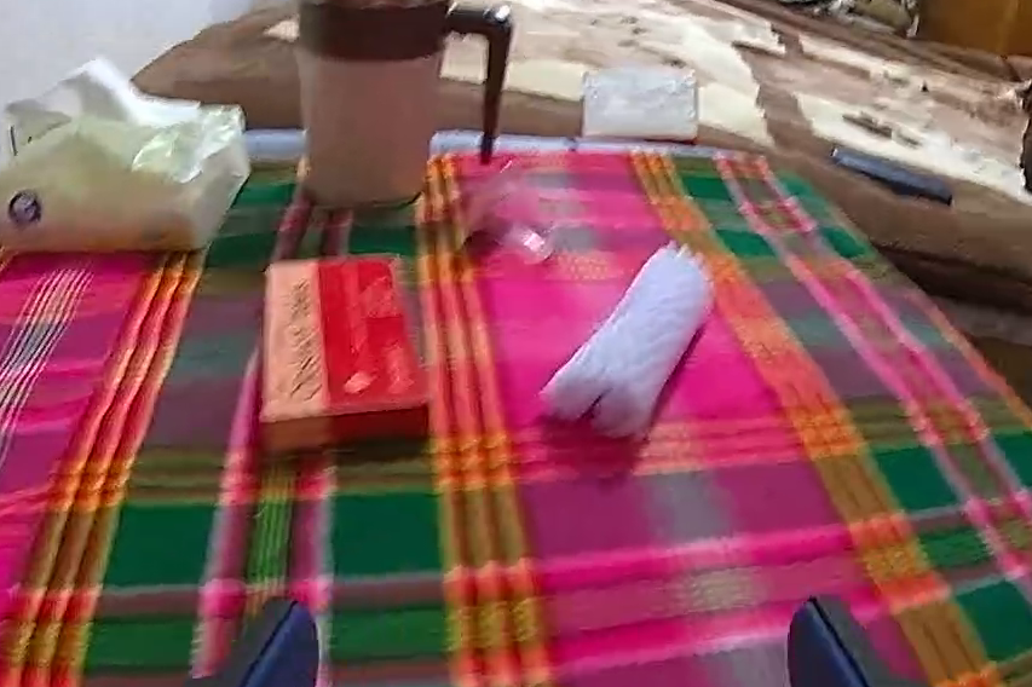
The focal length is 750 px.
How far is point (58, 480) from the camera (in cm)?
22.2
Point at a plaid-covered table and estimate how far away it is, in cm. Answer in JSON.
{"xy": [682, 604], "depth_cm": 22.1}
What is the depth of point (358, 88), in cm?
35.1
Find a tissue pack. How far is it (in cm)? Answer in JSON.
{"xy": [115, 169], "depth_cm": 31.5}
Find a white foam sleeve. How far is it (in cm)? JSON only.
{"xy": [635, 338], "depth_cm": 27.4}
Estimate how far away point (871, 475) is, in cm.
27.4
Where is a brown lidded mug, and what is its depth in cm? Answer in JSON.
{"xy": [373, 97], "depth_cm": 35.6}
